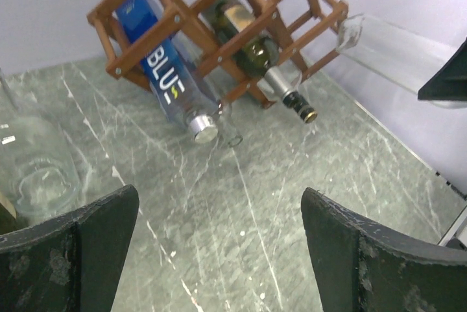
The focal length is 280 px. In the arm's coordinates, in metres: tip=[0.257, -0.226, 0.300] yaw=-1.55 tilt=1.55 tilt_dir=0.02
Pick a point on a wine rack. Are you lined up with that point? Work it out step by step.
Wine rack: at (169, 23)
Going straight down, the gripper lands at: (171, 300)
Offset right in the image ≈ -0.060 m
Offset up in the image ≈ 0.270 m
Image right, in the arm's axes = (cos(yaw), sin(yaw)) = (cos(-1.55), sin(-1.55)) = (0.021, -1.000)
Image up, in the arm's axes = (-sin(yaw), cos(yaw)) = (1.000, 0.021)
Move = offset right · image right + offset up · image up = -0.060 · (0.021, -1.000) + 0.270 · (1.000, 0.021) = (0.269, 0.066) m
Target = tip + move = (0.257, -0.226) + (0.269, 0.066) = (0.526, -0.160) m
Distance to move = √(0.269² + 0.066²) = 0.277 m
Lined up (within 0.02 m)? 0.277 ≥ 0.02, so no
